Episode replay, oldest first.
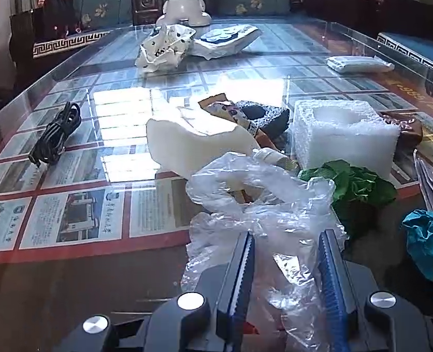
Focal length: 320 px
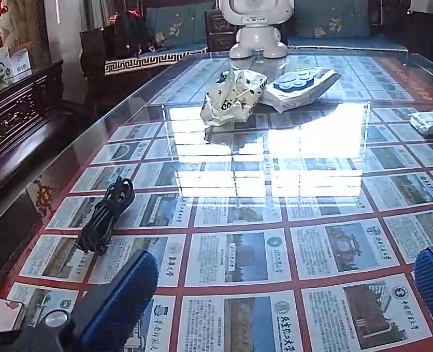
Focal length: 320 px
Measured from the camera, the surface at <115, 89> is 73.6 inches away.
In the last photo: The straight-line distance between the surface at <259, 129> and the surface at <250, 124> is 1.1 inches.
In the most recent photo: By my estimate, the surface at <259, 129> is 21.6 inches from the camera.
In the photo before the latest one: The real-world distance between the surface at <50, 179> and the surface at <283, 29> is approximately 37.3 inches.
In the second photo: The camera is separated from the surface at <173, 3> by 81.7 inches.
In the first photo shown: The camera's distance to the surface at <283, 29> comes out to 39.5 inches.
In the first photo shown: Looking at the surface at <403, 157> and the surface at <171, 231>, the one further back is the surface at <403, 157>.
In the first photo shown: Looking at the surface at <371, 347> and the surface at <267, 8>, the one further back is the surface at <267, 8>.
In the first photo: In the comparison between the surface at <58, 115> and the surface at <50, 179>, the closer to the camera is the surface at <50, 179>.
